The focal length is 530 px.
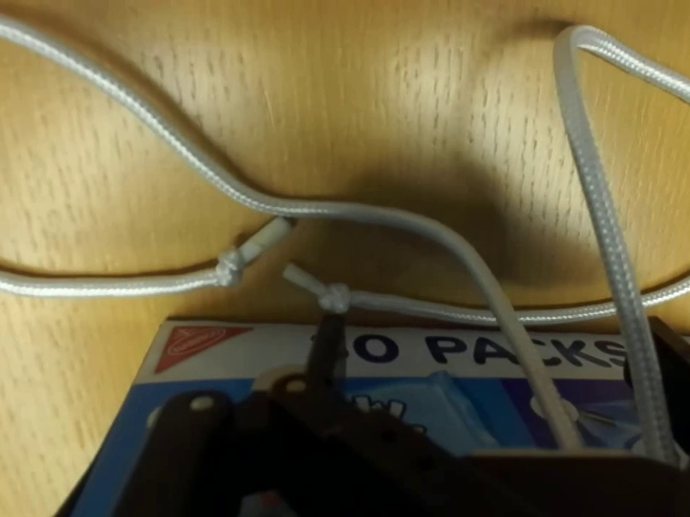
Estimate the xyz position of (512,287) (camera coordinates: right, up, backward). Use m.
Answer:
(0.067, -0.012, -0.206)

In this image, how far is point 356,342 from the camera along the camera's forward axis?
7.60 inches

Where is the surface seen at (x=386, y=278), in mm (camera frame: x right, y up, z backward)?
(16, -8, -202)

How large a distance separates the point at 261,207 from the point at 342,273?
1.56 inches

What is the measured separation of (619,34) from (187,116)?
144 mm

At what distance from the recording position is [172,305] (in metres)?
0.204

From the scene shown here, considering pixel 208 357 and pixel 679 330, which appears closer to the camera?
pixel 208 357

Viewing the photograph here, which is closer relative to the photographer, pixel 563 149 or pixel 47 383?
pixel 563 149

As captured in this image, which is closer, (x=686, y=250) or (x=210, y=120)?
(x=210, y=120)

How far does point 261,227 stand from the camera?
193 millimetres

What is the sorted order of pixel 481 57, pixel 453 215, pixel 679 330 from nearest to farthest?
pixel 481 57
pixel 453 215
pixel 679 330

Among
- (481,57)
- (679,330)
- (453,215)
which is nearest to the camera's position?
(481,57)

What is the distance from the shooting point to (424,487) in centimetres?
7.8

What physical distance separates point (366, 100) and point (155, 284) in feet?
0.327

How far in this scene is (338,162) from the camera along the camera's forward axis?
0.603 ft

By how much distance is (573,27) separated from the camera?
0.529ft

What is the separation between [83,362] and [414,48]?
0.170 metres

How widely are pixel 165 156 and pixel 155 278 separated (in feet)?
0.147

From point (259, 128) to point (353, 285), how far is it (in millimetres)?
67

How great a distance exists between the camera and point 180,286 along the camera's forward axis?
0.644ft

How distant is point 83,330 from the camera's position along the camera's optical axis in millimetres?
208

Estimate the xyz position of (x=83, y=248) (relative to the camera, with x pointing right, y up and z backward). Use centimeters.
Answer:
(-9.2, 0.3, -19.5)

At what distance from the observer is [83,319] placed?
0.206 m
